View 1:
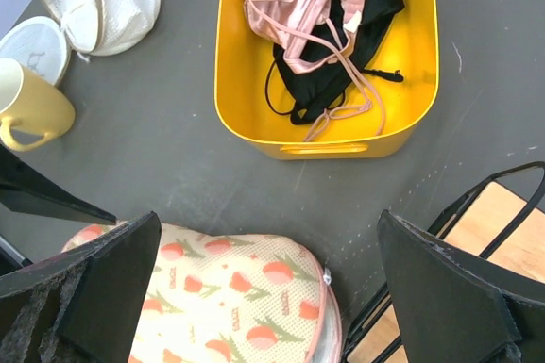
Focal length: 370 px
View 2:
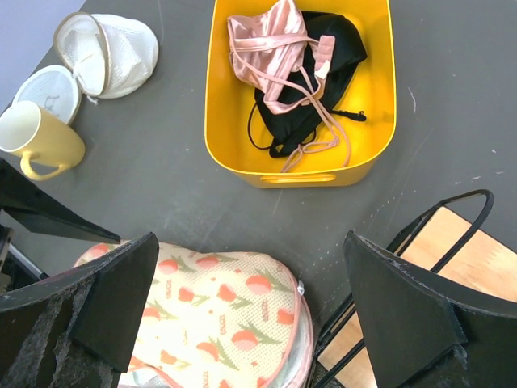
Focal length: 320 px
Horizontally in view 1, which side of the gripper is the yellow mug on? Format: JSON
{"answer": "left"}
